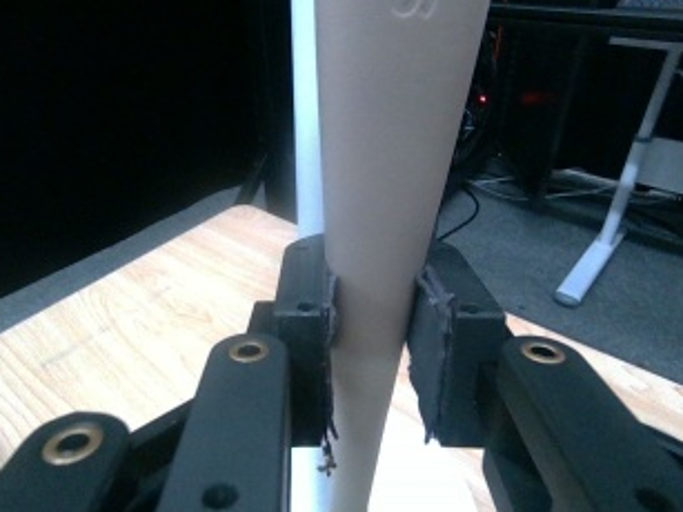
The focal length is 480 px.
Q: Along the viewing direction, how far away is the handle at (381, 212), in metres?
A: ~0.079 metres.
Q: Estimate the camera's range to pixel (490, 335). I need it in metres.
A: ~0.077 metres.
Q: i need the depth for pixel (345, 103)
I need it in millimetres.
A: ~69 millimetres.
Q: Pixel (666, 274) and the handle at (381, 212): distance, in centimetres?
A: ~168.8 centimetres.
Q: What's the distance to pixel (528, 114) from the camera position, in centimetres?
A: ~181.4 centimetres.
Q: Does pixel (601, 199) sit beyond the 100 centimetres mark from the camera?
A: Yes.
